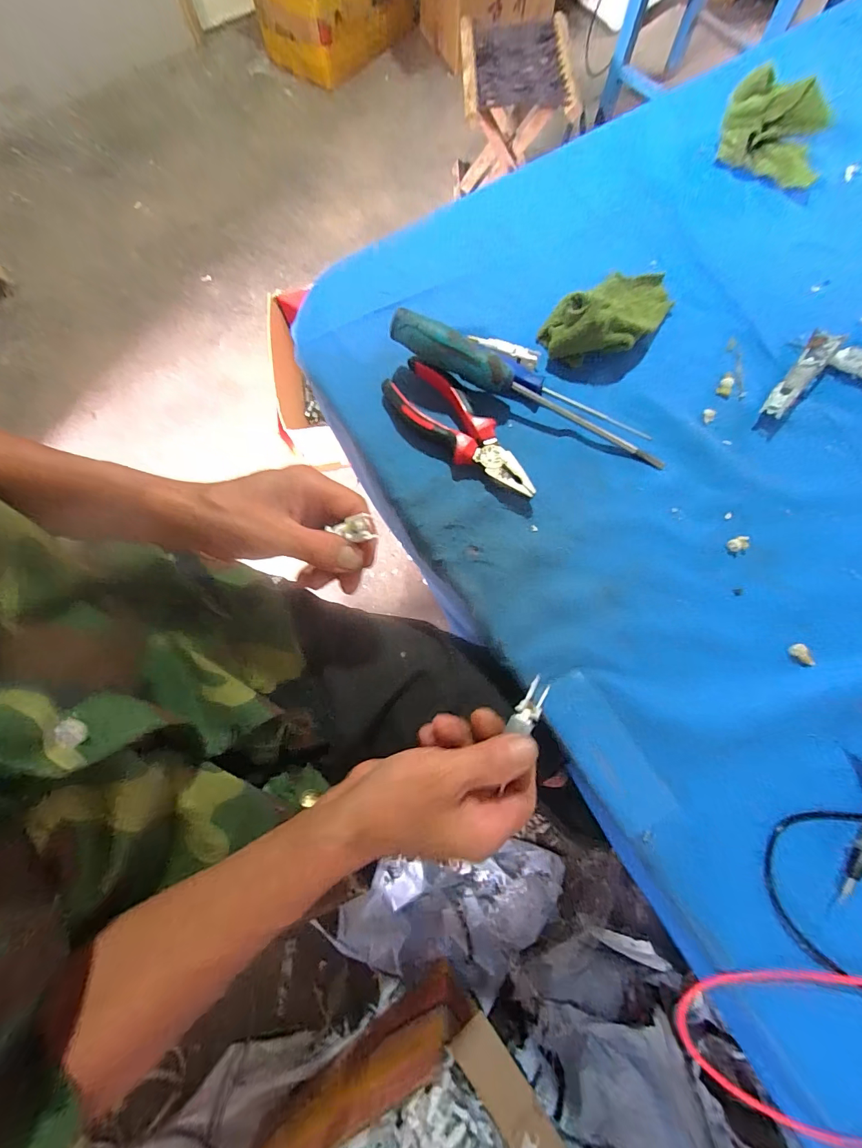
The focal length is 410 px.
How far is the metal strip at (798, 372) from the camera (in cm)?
35.3
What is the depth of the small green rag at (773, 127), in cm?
40.7
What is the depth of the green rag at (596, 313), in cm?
36.1
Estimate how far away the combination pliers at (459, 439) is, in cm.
34.4
